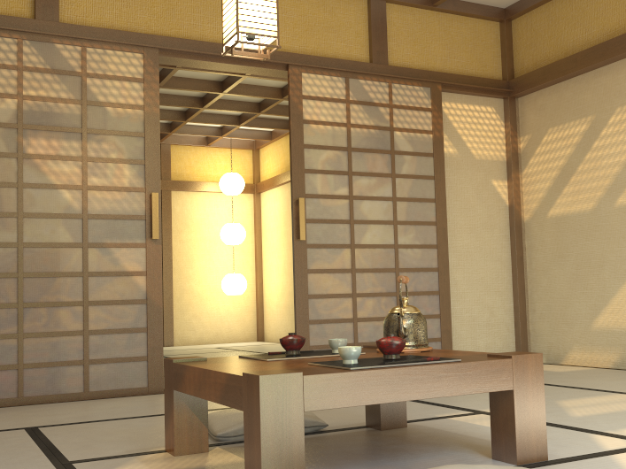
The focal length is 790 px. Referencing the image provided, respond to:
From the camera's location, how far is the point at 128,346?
5018 mm

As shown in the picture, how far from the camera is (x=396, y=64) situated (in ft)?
20.3

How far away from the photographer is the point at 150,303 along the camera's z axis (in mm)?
5091

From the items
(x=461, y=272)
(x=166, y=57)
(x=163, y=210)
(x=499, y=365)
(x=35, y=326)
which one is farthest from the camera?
(x=163, y=210)

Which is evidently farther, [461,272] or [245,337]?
[245,337]

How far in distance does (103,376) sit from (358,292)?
1877 millimetres

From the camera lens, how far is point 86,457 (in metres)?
2.93

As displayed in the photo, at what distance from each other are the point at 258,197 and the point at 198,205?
2.98ft

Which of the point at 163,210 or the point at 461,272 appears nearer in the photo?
the point at 461,272

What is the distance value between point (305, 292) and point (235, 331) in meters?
6.25

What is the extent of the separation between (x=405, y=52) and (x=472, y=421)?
144 inches

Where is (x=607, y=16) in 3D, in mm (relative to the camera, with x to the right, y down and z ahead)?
(2162, -1601, 5667)

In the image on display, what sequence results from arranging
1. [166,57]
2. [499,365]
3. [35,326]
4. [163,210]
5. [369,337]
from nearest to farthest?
1. [499,365]
2. [35,326]
3. [166,57]
4. [369,337]
5. [163,210]

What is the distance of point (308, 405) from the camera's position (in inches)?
86.0

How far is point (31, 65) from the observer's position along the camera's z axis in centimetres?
493

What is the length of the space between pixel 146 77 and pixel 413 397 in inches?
139

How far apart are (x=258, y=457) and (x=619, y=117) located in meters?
4.44

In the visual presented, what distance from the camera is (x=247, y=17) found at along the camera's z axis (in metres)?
3.86

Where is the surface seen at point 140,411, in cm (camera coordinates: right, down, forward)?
(-91, 94, 422)

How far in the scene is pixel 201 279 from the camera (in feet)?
37.7

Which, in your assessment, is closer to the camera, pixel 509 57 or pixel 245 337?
pixel 509 57

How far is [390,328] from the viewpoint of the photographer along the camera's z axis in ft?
9.84

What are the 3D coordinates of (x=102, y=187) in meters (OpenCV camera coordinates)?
(-1.33, -0.30, 5.03)
